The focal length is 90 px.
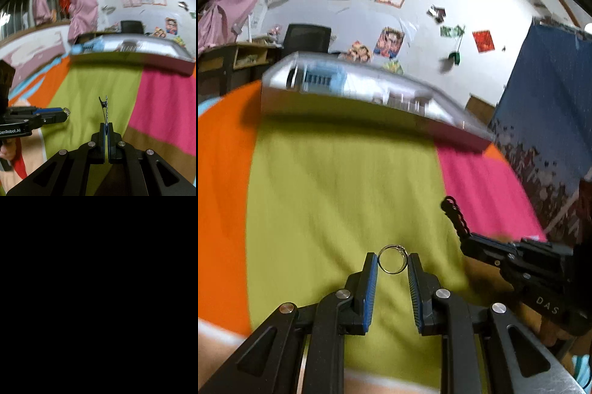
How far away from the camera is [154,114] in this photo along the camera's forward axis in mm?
135

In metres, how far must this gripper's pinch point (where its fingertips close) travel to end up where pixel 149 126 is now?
0.074

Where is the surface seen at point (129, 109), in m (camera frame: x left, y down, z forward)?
(-0.058, 0.021, 0.163)

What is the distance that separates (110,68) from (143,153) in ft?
0.674

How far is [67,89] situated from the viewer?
0.872 ft

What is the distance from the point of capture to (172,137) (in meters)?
0.093

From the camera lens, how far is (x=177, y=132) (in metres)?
0.092

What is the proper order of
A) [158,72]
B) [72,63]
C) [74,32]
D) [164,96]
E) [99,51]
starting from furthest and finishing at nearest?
1. [74,32]
2. [72,63]
3. [99,51]
4. [158,72]
5. [164,96]

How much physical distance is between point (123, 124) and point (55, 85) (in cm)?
25.3

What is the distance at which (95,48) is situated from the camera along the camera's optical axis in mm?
265

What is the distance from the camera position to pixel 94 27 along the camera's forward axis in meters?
1.331

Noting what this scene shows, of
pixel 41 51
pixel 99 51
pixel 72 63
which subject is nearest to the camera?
pixel 99 51

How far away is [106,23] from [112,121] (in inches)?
89.49

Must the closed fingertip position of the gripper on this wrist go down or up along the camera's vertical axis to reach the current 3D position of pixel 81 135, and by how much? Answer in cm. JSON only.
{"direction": "down", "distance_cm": 3.4}

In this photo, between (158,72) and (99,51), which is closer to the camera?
(158,72)

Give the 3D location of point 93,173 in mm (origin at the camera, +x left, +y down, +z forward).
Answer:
(10, 122, 112)

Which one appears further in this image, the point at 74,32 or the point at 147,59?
the point at 74,32

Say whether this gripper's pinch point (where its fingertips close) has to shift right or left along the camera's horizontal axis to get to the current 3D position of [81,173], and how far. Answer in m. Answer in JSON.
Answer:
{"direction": "left", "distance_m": 0.021}

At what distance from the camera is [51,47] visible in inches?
36.50

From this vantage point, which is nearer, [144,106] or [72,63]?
[144,106]

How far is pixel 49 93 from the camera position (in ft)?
0.910

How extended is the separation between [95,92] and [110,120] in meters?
0.080

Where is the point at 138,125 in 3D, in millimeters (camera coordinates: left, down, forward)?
(-68, 47, 140)

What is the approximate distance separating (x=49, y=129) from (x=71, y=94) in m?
0.112

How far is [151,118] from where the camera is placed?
134mm

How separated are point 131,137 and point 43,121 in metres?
0.141

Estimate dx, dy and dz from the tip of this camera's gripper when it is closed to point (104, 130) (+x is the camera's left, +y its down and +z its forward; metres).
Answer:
(0.003, -0.005, -0.026)
